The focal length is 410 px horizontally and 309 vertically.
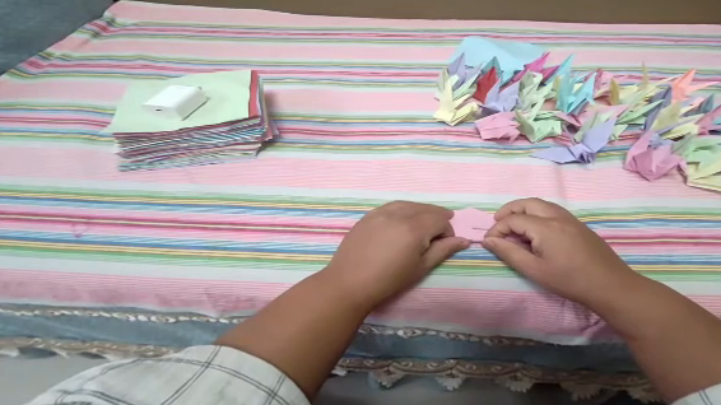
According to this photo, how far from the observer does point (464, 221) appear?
37.7 cm

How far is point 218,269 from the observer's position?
39.1 centimetres

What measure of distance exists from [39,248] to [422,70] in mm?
509

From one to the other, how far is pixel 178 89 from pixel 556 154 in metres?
0.432

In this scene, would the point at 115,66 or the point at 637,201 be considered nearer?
the point at 637,201

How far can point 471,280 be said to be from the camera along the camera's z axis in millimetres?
354

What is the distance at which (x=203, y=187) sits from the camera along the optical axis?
0.445 meters

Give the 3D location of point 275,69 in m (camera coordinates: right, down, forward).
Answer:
(-0.125, -0.255, 0.579)

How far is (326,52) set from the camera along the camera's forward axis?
0.605 metres

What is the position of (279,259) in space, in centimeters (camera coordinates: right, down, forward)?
(-6.7, 6.2, 38.2)

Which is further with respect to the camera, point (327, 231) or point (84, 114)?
point (84, 114)

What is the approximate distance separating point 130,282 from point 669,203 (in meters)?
0.513

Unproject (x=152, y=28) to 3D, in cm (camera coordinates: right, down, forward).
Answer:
(-37.8, -42.0, 73.6)

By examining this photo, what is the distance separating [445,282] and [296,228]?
0.479ft

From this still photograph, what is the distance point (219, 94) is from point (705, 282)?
53.2 cm

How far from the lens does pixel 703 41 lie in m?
0.580

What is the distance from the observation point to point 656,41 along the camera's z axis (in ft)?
1.920

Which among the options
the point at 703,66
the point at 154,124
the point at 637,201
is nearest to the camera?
the point at 637,201

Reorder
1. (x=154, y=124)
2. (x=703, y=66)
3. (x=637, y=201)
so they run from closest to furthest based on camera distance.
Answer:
(x=637, y=201) → (x=154, y=124) → (x=703, y=66)

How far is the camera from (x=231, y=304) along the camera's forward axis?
0.406 metres

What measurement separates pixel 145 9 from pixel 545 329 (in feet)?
3.131

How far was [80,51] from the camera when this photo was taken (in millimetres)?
702
